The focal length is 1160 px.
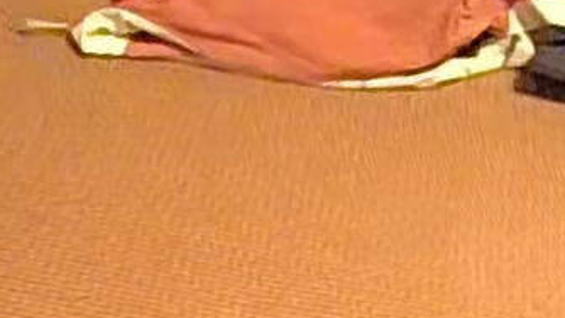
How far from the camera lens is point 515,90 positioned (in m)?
0.955

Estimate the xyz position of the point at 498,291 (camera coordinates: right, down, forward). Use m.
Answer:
(0.148, 0.091, 0.797)

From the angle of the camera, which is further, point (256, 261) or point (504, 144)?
point (504, 144)

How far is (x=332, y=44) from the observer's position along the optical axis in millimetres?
931

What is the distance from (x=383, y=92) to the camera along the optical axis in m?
0.947

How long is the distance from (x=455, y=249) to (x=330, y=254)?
0.295 ft

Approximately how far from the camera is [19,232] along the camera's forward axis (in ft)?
2.696

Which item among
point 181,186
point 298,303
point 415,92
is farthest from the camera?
point 415,92

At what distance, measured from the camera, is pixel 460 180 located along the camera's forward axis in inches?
34.72

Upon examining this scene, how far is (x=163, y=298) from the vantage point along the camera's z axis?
77.4cm

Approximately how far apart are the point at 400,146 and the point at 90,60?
0.259 meters

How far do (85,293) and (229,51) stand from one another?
25.7 cm

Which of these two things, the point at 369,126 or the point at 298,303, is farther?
the point at 369,126

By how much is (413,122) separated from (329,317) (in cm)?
21.2

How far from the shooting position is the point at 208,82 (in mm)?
937

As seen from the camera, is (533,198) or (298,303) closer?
(298,303)

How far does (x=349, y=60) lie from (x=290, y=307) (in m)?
0.235

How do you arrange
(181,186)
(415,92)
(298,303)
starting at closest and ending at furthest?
(298,303)
(181,186)
(415,92)

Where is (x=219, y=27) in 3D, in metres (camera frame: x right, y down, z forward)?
(-0.052, -0.107, 0.951)

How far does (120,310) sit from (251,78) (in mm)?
247

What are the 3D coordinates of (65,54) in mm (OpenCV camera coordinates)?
(-174, -84, 949)

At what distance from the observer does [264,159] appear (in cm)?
88.8

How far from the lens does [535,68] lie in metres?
0.959
